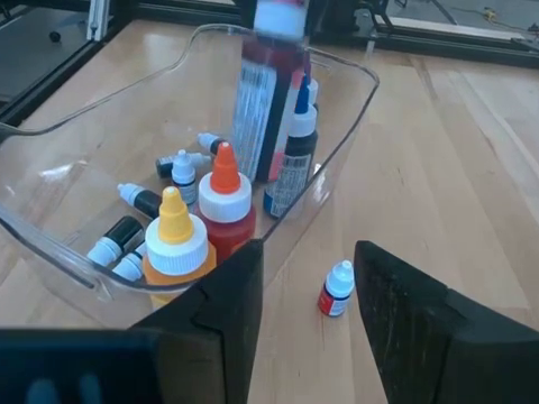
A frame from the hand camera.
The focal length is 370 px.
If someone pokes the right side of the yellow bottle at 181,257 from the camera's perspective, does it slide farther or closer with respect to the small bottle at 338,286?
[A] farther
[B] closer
A
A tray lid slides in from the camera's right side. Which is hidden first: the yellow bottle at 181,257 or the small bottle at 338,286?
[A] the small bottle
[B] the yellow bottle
A
